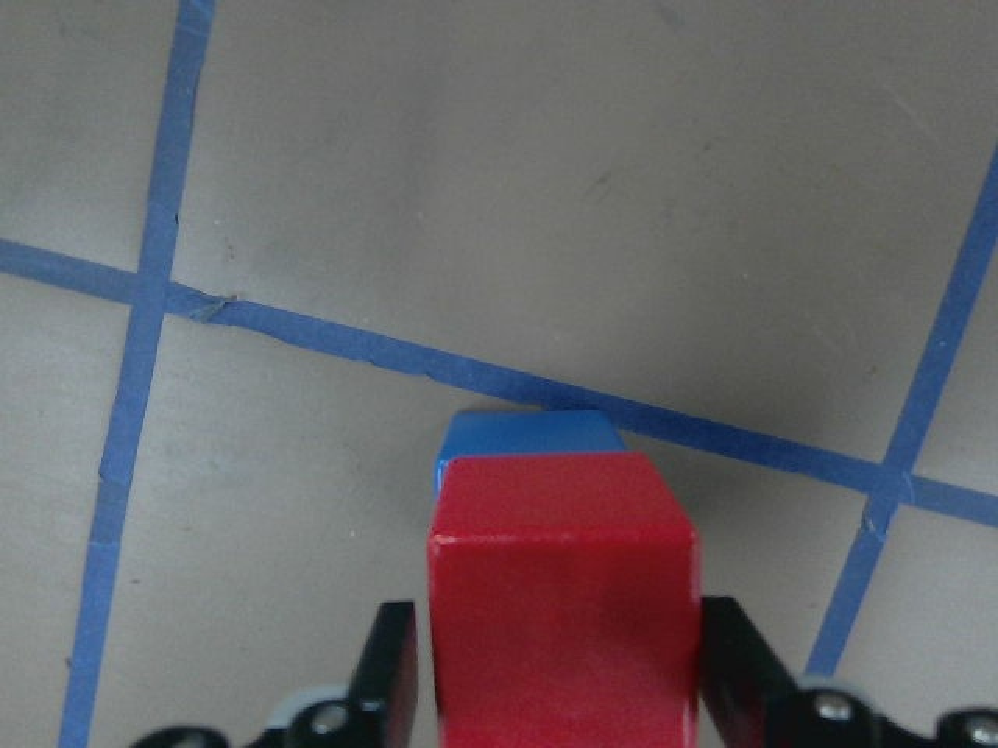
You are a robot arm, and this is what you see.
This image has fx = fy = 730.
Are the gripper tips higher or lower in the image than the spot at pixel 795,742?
Higher.
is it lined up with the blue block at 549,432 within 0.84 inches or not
No.
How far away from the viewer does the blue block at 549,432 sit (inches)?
Roughly 7.9 inches.
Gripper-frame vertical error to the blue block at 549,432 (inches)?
Up 1.4 inches.
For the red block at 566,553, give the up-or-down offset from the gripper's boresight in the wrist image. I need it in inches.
Up 1.1 inches.
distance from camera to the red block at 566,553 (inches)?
Roughly 5.1 inches.
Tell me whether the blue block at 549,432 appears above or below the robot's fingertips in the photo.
Above.
